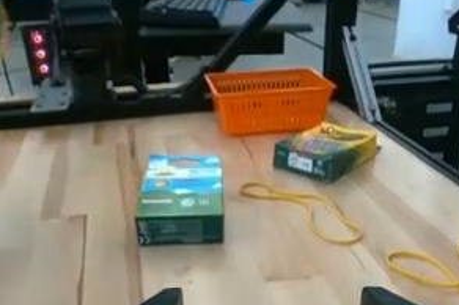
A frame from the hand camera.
Operator: 6.4 cm wide hole, the orange tray located at (x=268, y=101) pass or not
Return JSON.
Robot: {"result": false}
Operator: I'd like the distance from the camera to the orange tray located at (x=268, y=101). In cm, please. Return JSON.
Robot: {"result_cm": 63.9}
